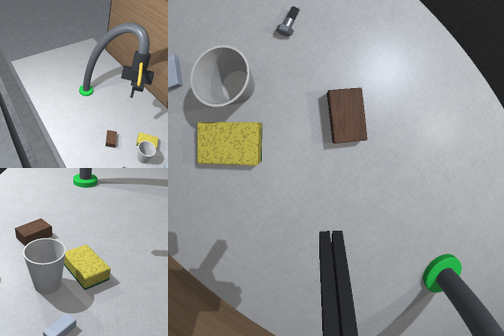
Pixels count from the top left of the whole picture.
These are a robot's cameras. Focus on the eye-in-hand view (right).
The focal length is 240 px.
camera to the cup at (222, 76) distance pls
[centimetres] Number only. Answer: 33.7
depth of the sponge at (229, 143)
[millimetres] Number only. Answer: 337
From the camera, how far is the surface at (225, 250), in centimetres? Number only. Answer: 39.9
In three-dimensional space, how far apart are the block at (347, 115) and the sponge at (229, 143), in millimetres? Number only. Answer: 181
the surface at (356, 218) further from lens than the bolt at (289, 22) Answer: Yes
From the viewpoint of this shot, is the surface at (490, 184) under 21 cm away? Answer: No
